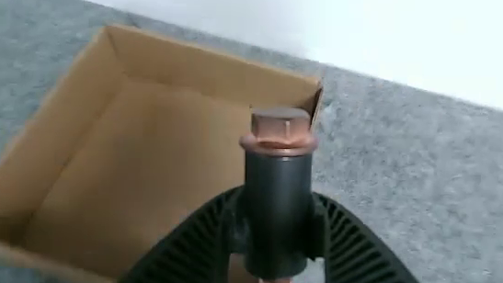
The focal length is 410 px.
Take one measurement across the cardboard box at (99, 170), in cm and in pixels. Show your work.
Real size ~ 16.5 cm
Endpoints: (6, 256), (227, 55)
Size in pixels = sqrt((227 - 6)**2 + (256 - 55)**2) = 299 px
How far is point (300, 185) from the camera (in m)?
0.11
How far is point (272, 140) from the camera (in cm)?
10.4
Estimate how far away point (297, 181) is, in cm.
10.7
